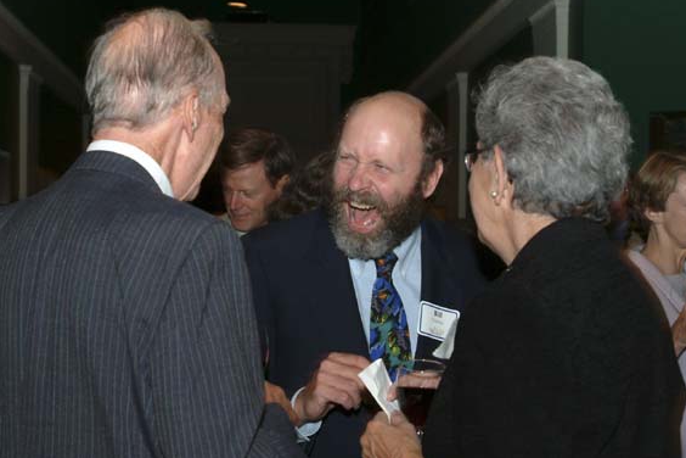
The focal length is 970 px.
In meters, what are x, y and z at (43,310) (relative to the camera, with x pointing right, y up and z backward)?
(-0.46, -0.12, -1.49)

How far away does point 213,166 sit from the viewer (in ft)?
14.1

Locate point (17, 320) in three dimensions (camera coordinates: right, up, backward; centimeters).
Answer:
(-50, -14, -151)

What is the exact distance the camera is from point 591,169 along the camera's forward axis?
1.61 metres

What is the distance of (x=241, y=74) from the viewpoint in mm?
14430

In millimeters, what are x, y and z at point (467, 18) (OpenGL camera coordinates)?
(1291, 2171, -10066)

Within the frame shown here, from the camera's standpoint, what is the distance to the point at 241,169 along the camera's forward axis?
3.98 meters

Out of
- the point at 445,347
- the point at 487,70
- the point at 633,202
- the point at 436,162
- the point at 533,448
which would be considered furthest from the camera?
the point at 487,70

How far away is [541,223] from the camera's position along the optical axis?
1.65 metres

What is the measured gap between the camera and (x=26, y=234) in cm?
152

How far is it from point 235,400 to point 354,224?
1.15 m

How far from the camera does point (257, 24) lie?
1426cm

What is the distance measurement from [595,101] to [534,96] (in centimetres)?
11

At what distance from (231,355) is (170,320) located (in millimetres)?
108

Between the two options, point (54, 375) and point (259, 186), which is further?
point (259, 186)

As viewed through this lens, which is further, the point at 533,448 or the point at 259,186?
the point at 259,186

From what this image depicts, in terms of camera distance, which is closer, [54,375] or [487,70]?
[54,375]

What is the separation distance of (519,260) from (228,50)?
1312 centimetres

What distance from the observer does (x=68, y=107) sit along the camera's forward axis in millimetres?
13490

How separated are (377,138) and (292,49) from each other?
12.1 meters

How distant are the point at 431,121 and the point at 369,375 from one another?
3.34 feet

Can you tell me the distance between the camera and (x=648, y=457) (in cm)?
152

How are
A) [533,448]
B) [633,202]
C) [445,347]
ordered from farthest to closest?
[633,202], [445,347], [533,448]
